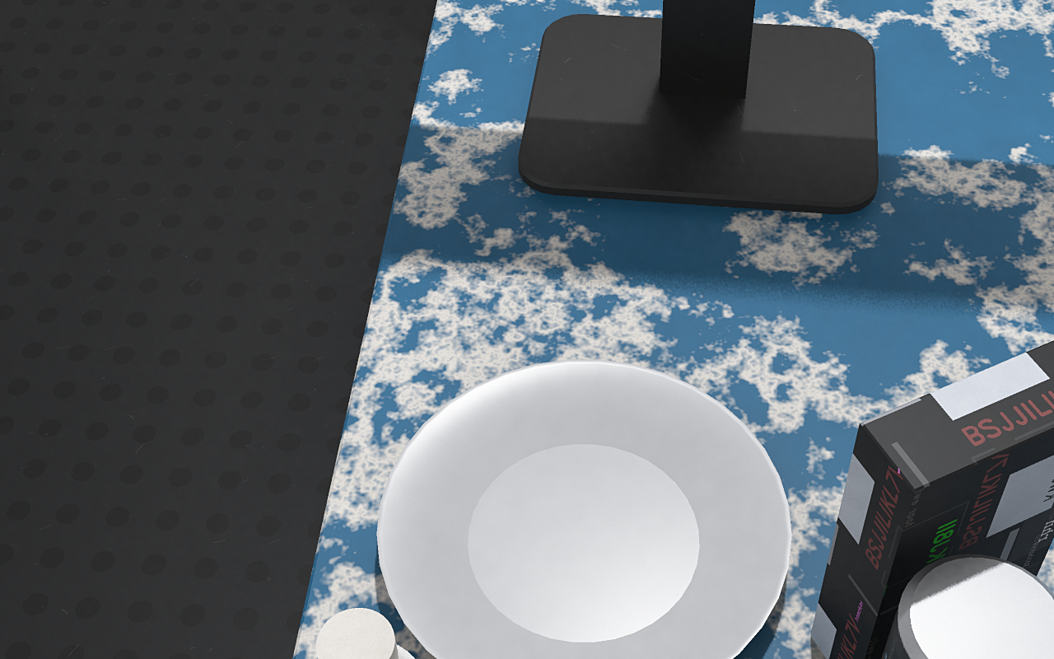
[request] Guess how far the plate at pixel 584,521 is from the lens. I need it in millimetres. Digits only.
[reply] 731
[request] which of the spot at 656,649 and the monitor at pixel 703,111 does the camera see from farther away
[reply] monitor at pixel 703,111
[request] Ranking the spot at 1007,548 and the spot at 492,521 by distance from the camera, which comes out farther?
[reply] spot at 492,521
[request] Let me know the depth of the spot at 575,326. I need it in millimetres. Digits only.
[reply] 819
